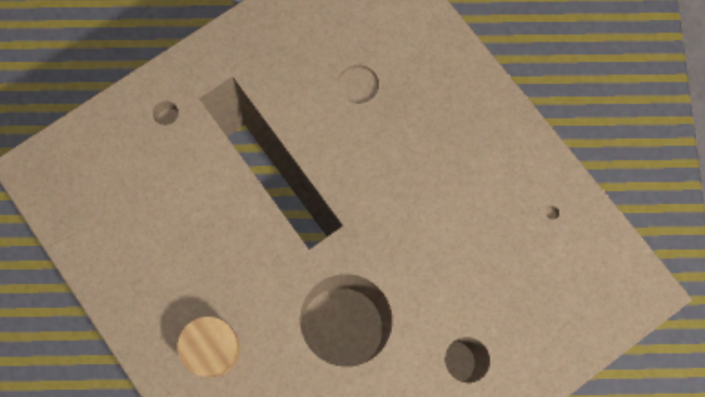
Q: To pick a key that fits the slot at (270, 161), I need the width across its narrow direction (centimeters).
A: 1.6
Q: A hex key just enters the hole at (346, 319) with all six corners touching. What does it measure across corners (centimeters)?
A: 3.3
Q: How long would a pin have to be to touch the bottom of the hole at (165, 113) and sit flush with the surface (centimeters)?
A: 0.8
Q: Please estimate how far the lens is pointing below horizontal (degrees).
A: 75
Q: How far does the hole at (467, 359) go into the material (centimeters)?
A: 2.6
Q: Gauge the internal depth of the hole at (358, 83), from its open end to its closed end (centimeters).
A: 0.3
